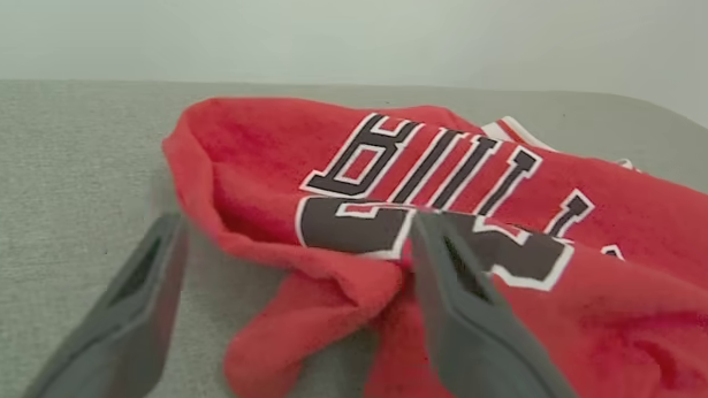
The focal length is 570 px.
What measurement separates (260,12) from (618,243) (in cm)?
41.0

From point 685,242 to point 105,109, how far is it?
302 millimetres

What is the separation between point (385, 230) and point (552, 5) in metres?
0.642

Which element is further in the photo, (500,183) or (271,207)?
(500,183)

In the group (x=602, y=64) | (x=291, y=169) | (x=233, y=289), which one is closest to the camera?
(x=233, y=289)

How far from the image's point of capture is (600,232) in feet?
0.856

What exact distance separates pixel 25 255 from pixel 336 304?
11.7cm

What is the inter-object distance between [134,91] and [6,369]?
0.232 meters

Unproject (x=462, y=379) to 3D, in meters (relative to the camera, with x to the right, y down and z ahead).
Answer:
(0.015, 0.026, 0.083)

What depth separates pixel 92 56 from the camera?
488 millimetres

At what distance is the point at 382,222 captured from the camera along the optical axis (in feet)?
0.601

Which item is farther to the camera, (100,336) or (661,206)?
(661,206)

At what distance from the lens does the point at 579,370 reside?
0.173 m

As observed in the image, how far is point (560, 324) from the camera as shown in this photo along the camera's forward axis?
0.560ft

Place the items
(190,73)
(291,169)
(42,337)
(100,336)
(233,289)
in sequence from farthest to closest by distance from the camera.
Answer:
1. (190,73)
2. (291,169)
3. (233,289)
4. (42,337)
5. (100,336)

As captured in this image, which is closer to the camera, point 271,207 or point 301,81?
point 271,207

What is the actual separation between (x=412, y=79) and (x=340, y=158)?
450 millimetres

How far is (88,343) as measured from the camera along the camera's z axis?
0.074 m

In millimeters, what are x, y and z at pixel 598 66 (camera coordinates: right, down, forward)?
(337, -187, 820)

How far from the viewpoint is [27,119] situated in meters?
0.274

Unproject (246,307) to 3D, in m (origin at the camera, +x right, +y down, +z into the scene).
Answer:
(-0.038, 0.038, 0.196)

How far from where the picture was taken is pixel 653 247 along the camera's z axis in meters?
0.268

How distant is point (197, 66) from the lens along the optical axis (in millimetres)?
545
